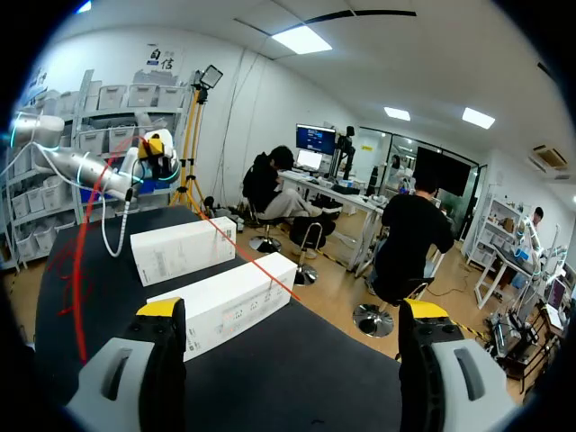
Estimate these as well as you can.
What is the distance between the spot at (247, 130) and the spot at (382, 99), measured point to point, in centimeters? 283.0 centimeters.
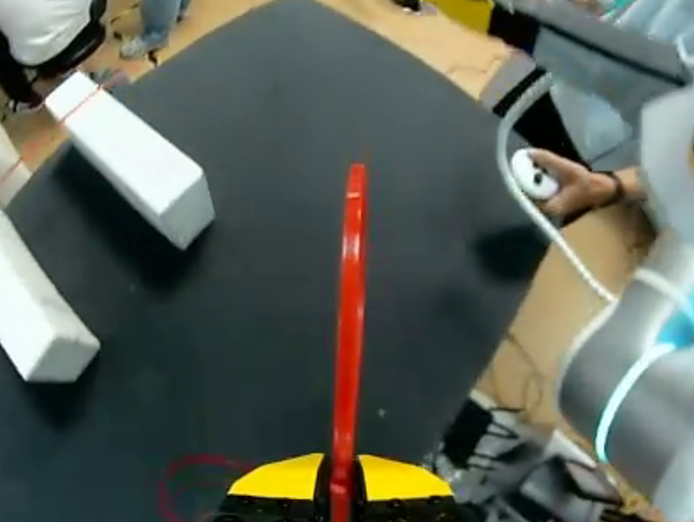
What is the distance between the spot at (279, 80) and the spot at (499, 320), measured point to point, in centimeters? 48.9 centimeters.
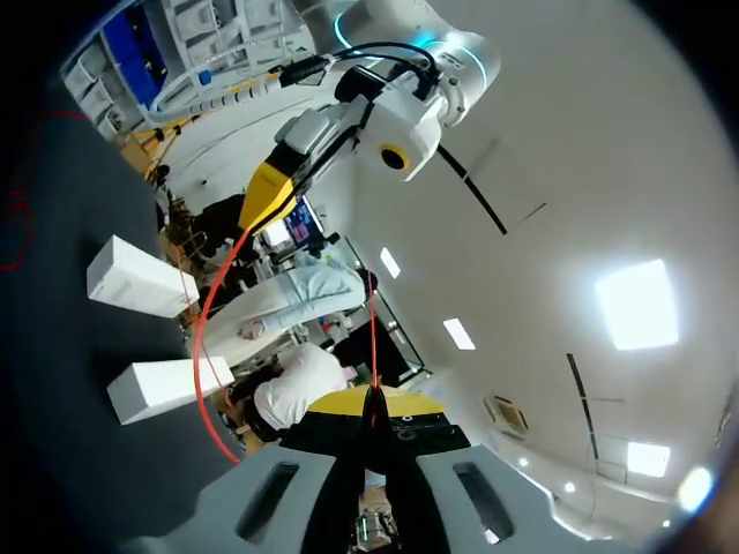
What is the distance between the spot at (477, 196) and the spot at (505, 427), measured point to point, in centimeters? 408.4 centimeters.
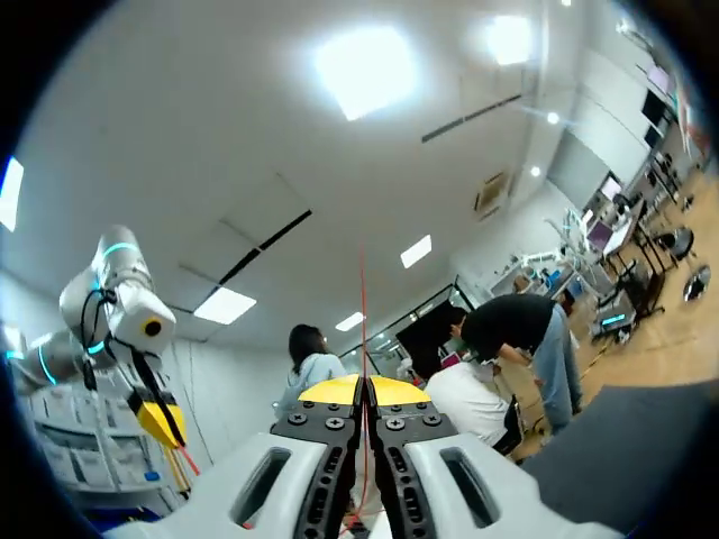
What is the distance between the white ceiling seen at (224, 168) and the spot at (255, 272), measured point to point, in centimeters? 124.1 centimeters.
